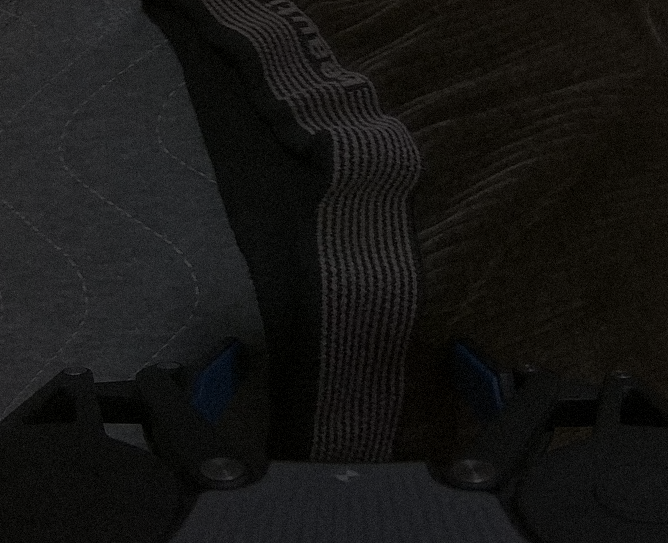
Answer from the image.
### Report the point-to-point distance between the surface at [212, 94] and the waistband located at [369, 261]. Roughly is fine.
4 inches

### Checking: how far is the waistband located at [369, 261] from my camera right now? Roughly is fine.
6 inches

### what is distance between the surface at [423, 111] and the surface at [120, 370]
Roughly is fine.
7 inches

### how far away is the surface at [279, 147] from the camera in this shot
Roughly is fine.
6 inches

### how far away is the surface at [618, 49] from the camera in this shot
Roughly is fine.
7 inches

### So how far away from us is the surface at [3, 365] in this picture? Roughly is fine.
6 inches

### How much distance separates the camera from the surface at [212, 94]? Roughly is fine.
7 inches

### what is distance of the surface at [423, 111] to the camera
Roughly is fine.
7 inches

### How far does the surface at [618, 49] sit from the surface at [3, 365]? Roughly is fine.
15 inches

